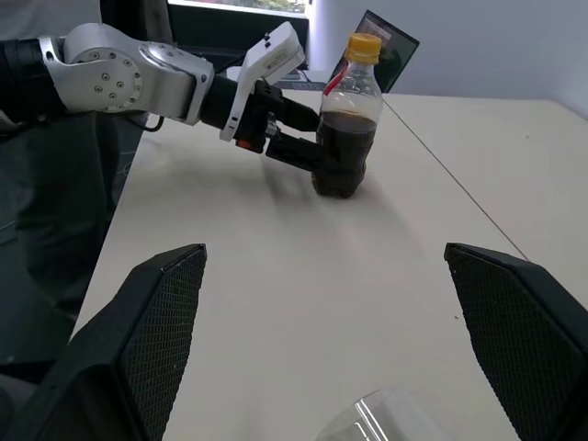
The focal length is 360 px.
The yellow cap near (364, 46) lies at a distance from the dark brown drink near (345, 133) of about 77 millimetres.
The yellow cap near (364, 46) measures 29 millimetres across.
The photo places the bottle near (352, 105) at a depth of 328 millimetres.
The camera is separated from the yellow cap near (364, 46) by 314 millimetres.
